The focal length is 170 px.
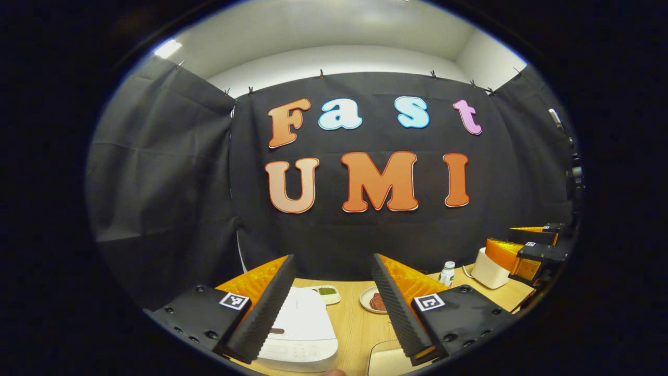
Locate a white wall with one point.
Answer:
[339,54]

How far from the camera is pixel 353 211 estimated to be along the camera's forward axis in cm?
76.8

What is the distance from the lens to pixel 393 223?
2.343 ft

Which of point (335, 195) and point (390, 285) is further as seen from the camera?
point (335, 195)

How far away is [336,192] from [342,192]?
29 millimetres

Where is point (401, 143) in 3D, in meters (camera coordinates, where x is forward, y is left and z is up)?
(0.735, -0.327, 0.249)

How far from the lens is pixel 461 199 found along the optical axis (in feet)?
2.06

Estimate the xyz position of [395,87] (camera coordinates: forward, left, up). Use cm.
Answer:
(76.6, -36.7, 67.8)

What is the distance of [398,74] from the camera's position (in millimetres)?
767

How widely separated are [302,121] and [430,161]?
731 mm

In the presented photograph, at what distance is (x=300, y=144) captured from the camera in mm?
877

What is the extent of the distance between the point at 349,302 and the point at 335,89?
1.23 meters

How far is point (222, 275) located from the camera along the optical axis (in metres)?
0.71

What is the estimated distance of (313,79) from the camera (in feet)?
2.95

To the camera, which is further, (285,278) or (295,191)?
(295,191)

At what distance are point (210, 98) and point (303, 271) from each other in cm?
139.2

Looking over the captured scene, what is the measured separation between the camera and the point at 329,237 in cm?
80.0

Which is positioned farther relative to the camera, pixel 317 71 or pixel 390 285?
pixel 317 71
